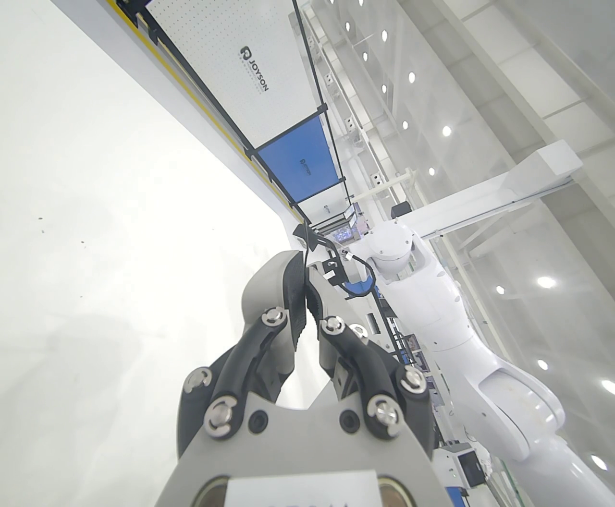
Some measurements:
Q: Looking at this photo, would you say the spot at pixel <219, 243> is nearer to the camera than the spot at pixel <62, 372>? (Y/N)
A: N
Q: What's the z-distance of the spot at pixel <122, 37> from the camera? Round it.
A: approx. 1.3 metres
Q: distance camera the spot at pixel <182, 48>
Round it.
A: approx. 1.6 metres
Q: Which is further off, the spot at pixel <454, 262> or the spot at pixel <108, 482>?
A: the spot at pixel <454, 262>
Q: Estimate how far from the lens the spot at pixel <320, 52> is. Round it.
A: approx. 4.2 metres
